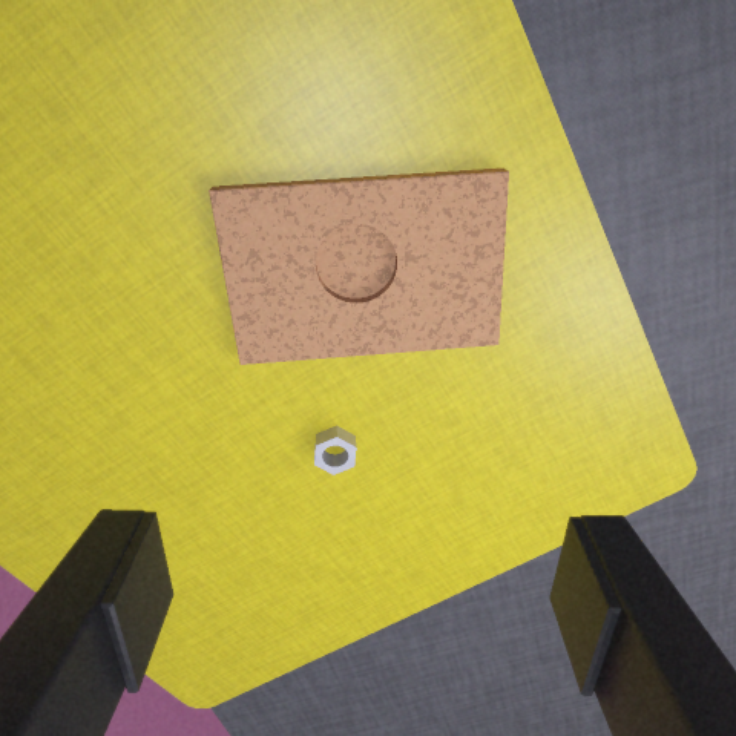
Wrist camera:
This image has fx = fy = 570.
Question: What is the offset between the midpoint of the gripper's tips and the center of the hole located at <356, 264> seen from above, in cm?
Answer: 0.8

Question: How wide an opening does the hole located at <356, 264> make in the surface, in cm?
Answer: 3.3

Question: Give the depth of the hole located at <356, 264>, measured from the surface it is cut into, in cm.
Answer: 0.6

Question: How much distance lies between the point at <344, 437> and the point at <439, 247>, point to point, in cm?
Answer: 10.0

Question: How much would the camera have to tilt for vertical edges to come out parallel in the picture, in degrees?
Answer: 62

